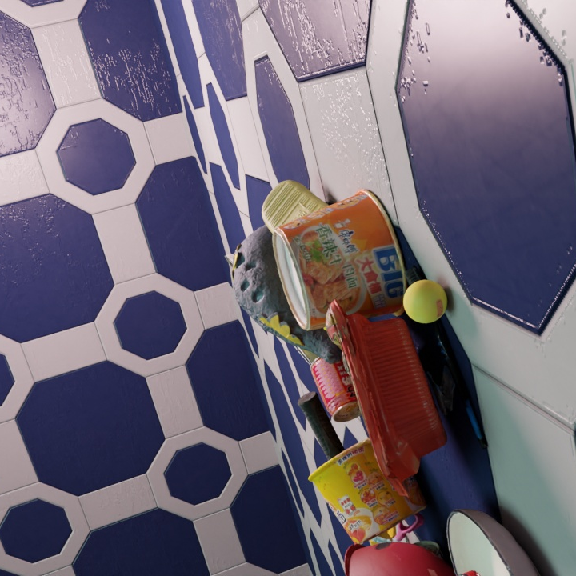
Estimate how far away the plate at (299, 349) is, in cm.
123.8
